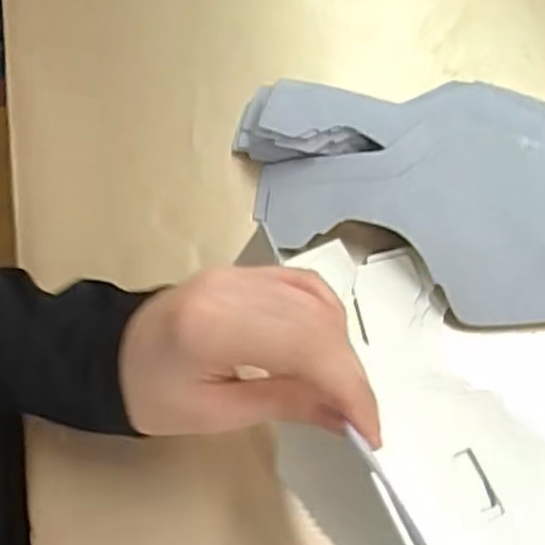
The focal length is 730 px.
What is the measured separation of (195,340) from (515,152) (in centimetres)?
21.3

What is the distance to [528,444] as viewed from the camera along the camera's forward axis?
13.99 inches

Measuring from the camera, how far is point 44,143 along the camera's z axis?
43.7 cm

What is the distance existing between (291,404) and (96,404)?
83 millimetres

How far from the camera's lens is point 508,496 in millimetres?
341

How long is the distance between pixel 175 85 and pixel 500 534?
307 millimetres

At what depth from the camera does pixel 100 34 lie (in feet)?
1.51

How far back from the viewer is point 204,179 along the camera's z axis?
422 millimetres

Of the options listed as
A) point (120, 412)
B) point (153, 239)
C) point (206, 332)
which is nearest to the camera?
point (206, 332)

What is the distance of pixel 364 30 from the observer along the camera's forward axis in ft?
1.51

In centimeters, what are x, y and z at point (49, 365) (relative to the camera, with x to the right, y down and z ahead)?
(-9.0, 3.8, 30.4)

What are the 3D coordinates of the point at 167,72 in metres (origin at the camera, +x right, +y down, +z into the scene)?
(-0.062, -0.119, 0.451)

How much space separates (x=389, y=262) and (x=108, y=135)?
177mm

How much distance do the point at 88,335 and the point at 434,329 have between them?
0.18 m

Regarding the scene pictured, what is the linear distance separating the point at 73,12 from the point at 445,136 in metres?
0.24

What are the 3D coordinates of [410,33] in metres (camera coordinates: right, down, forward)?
(0.086, -0.148, 0.456)

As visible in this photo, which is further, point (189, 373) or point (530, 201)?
point (530, 201)

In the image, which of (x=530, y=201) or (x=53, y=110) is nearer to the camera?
(x=530, y=201)

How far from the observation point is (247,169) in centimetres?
42.3

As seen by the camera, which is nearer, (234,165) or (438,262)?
(438,262)

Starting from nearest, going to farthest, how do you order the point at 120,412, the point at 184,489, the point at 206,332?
the point at 206,332
the point at 120,412
the point at 184,489

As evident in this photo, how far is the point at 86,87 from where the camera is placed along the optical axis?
447 millimetres

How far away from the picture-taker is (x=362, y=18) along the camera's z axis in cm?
46.3
